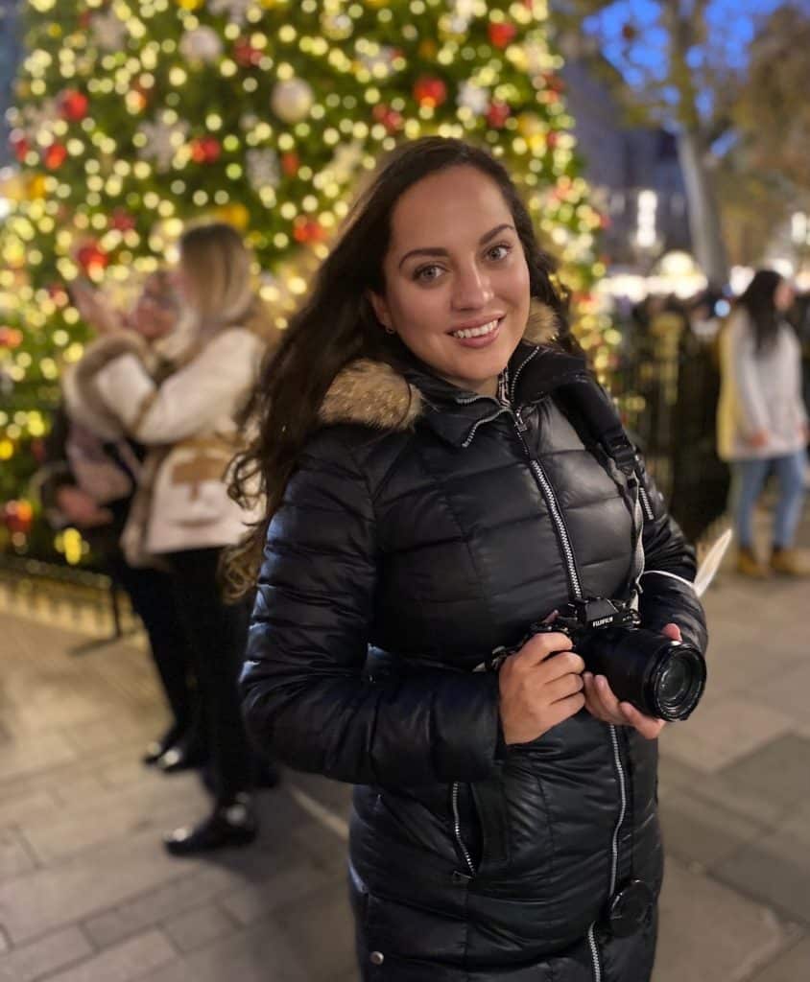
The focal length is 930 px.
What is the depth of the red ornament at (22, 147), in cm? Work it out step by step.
Edges: (18, 131), (19, 163)
Physical size: about 23.0 cm
Apparent size = sqrt((19 - 18)^2 + (163 - 131)^2) = 32 px
Depth = focal length * physical size / apparent size = 930 * 23.0 / 32 = 668.4 cm
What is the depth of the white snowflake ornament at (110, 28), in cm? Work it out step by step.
Edges: (109, 10), (109, 52)
Physical size: about 27.1 cm
Apparent size = 52 - 10 = 42 px
Depth = focal length * physical size / apparent size = 930 * 27.1 / 42 = 600.1 cm
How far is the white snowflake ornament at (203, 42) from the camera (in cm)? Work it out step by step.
Edges: (180, 44), (221, 44)
Physical size: about 24.5 cm
Apparent size = 221 - 180 = 41 px
Depth = focal length * physical size / apparent size = 930 * 24.5 / 41 = 555.7 cm
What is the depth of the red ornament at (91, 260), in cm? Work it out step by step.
Edges: (90, 240), (90, 275)
Physical size: about 23.0 cm
Apparent size = 275 - 240 = 35 px
Depth = focal length * physical size / apparent size = 930 * 23.0 / 35 = 611.1 cm
